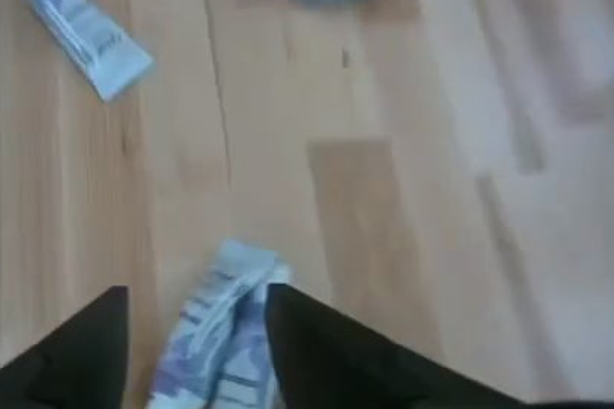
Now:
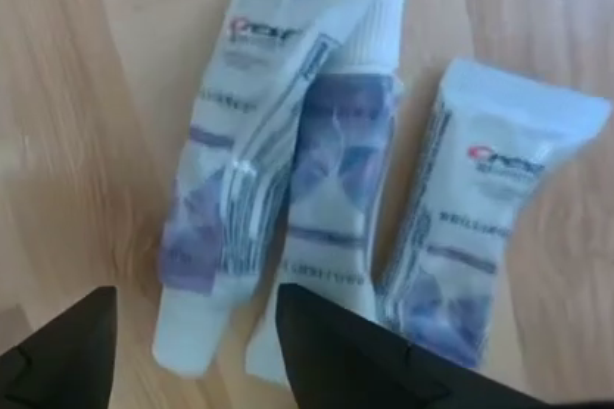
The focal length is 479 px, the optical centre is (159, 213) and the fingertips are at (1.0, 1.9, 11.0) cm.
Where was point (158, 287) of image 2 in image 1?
[147, 396]
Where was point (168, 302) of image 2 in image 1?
[151, 403]
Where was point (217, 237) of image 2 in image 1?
[185, 367]
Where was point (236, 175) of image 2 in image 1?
[200, 339]
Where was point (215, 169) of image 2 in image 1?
[190, 333]
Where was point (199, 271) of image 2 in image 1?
[173, 384]
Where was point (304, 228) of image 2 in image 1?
[230, 374]
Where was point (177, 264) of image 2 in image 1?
[161, 378]
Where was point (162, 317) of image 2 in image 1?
out of view
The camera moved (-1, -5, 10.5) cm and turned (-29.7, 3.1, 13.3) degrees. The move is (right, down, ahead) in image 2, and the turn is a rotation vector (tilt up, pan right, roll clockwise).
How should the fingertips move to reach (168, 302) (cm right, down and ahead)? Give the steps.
Match in image 1: (151, 403)
Lens distortion: small
Corrected for the turn = (151, 403) rotated by (29.7, -3.1, -13.3) degrees = (139, 147)
Shift in y = 147 - 302 = -155 px
Pixels from centre = 147 - 213 = -66 px
Depth = (focal length × move down - pixels from centre × move ahead) / shift = (479 × (-5) - (-66) × 10.5) / (-155) = (-2395 - (-693)) / (-155) = -1702 / (-155) = 11.0 cm
Right of the camera = (x - centre x) × depth / focal length = (168 - 159) × 11.0 / 479 = 0.2 cm
Down from the camera = (y - centre y) × depth / focal length = (302 - 213) × 11.0 / 479 = 2.0 cm
Offset = (right, down, depth) - fingertips = (0.2, 2.0, 11.0) - (1.0, 1.9, 11.0) = (-0.8, 0.1, 0.0) cm
Between the fingers? yes
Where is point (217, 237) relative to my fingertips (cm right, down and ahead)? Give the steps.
Match in image 1: (185, 367)
Lens distortion: small
Corrected for the turn = (185, 367) rotated by (29.7, -3.1, -13.3) degrees = (163, 108)
Shift in y = 108 - 237 = -129 px
Pixels from centre = 108 - 213 = -105 px
Depth = (focal length × move down - pixels from centre × move ahead) / shift = (479 × (-5) - (-105) × 10.5) / (-129) = (-2395 - (-1102.5)) / (-129) = -1292.5 / (-129) = 10.0 cm
Right of the camera = (x - centre x) × depth / focal length = (217 - 159) × 10.0 / 479 = 1.2 cm
Down from the camera = (y - centre y) × depth / focal length = (237 - 213) × 10.0 / 479 = 0.5 cm
Offset = (right, down, depth) - fingertips = (1.2, 0.5, 10.0) - (1.0, 1.9, 11.0) = (0.2, -1.4, -1.0) cm
Between the fingers? maybe
